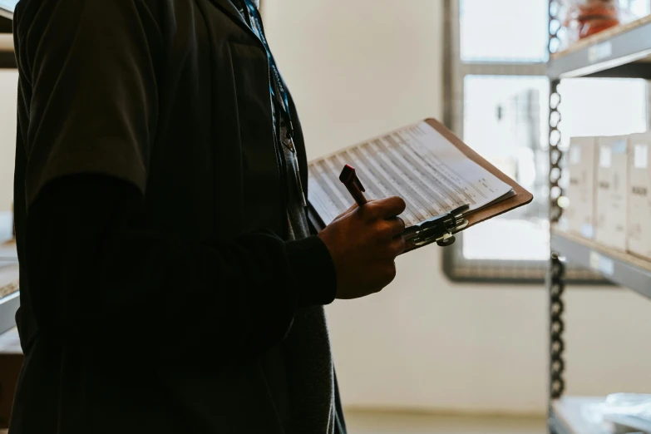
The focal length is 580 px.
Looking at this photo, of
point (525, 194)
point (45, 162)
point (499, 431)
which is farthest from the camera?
point (499, 431)

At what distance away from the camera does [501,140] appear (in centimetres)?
254

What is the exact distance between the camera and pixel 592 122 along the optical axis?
99.3 inches

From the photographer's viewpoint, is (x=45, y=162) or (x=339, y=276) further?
(x=339, y=276)

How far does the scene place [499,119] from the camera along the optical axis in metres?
2.53

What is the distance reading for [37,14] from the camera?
20.0 inches

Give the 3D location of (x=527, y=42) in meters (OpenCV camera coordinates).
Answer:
(0.87, -0.75, 2.50)

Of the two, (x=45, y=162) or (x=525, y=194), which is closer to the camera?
(x=45, y=162)

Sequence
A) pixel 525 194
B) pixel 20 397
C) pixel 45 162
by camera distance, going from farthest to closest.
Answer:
pixel 525 194 → pixel 20 397 → pixel 45 162

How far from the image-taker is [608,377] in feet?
8.13

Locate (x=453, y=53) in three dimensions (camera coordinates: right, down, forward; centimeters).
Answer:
(54, -69, 247)

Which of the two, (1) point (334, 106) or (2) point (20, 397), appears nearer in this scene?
(2) point (20, 397)

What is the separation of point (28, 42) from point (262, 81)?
0.74 ft

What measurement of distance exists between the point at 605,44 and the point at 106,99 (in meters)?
0.96

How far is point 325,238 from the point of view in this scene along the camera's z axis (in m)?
0.59

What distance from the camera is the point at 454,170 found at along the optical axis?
0.73 m

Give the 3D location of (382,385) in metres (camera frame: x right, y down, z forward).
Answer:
(0.25, 0.74, 2.54)

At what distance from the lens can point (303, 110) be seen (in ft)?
8.25

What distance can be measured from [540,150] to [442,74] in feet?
1.76

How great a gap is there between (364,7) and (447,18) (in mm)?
354

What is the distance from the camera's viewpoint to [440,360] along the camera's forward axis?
8.29ft

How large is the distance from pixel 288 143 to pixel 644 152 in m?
0.68

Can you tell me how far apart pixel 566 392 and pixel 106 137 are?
2.52 metres
